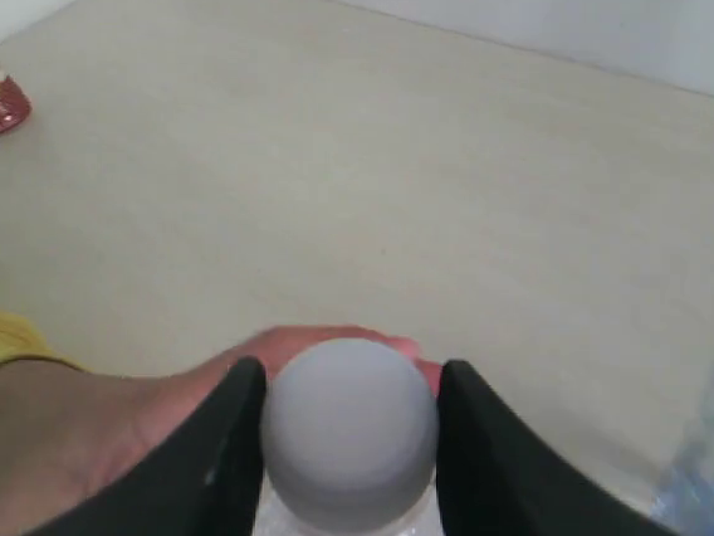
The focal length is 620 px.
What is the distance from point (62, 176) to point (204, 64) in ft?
0.701

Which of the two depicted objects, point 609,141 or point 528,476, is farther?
point 609,141

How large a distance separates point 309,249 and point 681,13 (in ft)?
1.217

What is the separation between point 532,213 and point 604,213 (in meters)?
0.053

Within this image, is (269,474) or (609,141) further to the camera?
(609,141)

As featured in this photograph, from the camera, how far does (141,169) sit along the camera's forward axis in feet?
1.937

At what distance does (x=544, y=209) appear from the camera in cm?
49.0

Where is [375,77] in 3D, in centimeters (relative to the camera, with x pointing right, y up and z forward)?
(1.9, 20.2, 64.8)

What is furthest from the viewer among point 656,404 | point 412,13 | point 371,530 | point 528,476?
point 412,13

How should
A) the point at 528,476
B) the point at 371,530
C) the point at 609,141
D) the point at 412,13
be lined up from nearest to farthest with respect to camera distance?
1. the point at 528,476
2. the point at 371,530
3. the point at 609,141
4. the point at 412,13

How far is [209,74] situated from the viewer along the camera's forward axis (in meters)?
0.693

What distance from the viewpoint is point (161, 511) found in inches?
2.76

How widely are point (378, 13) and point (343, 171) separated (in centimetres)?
29.3

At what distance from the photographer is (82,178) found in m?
0.593

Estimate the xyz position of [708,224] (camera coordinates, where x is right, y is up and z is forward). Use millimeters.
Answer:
(259, 32, 460)

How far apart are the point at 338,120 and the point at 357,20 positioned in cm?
20.0

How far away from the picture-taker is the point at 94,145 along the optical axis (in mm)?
628

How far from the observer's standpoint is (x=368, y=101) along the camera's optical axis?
0.620 metres

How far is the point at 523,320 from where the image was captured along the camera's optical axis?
1.392 ft

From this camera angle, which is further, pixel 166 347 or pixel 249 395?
pixel 166 347

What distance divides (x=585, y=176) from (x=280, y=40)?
0.402 metres

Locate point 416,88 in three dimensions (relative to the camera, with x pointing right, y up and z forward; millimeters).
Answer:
(61, 183, 624)

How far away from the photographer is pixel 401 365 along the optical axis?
0.367 ft
